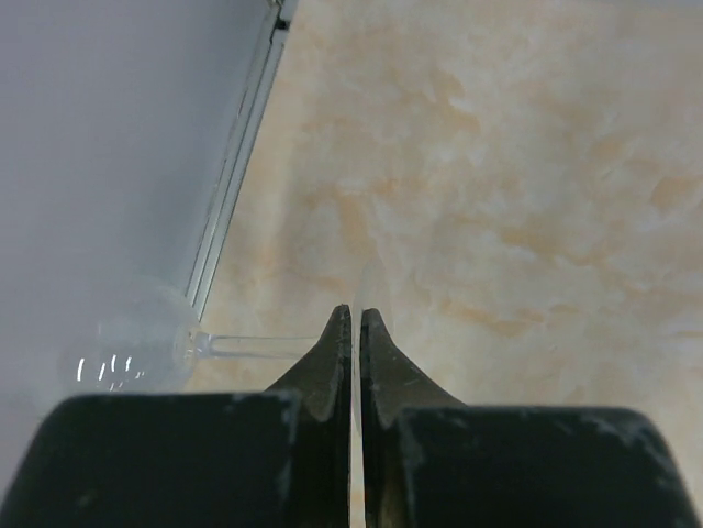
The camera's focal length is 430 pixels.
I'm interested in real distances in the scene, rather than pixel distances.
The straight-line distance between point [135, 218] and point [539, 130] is 29.2 cm.
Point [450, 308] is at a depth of 25.4 cm.
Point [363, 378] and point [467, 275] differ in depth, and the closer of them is point [363, 378].
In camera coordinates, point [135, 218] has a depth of 33.2 cm.
